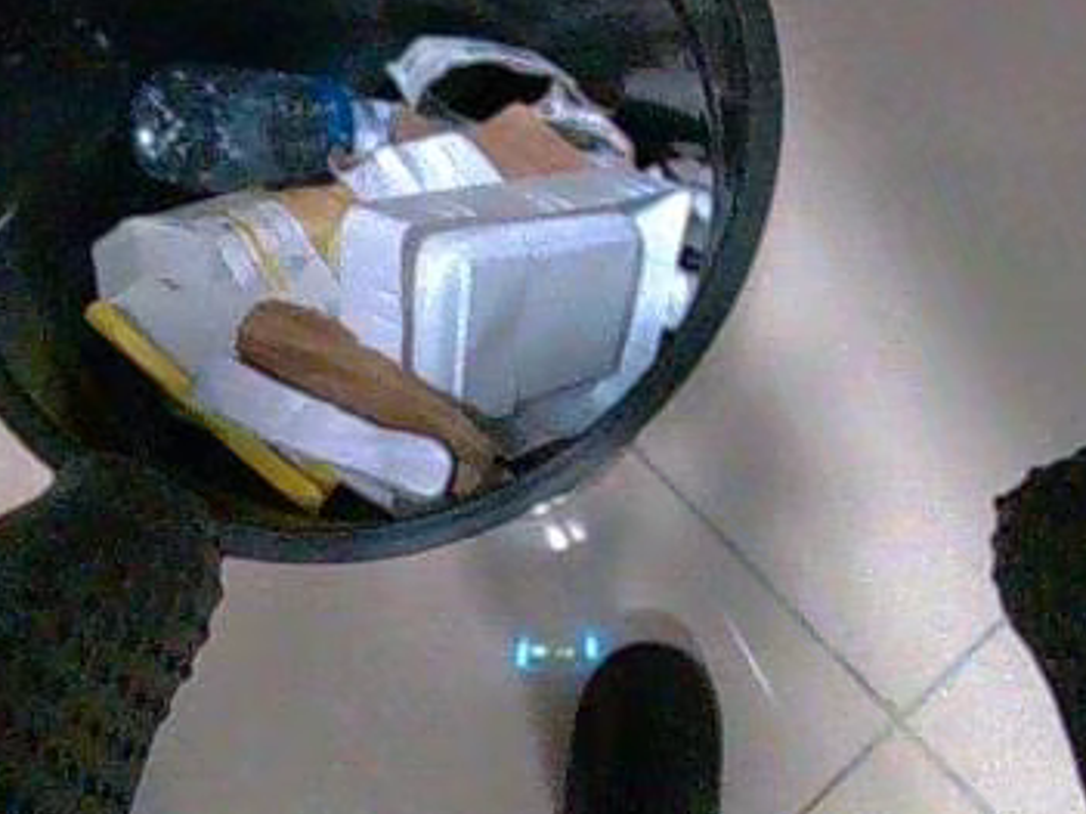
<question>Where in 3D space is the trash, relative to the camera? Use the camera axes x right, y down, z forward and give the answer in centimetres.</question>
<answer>(-12.0, -10.8, 49.2)</answer>
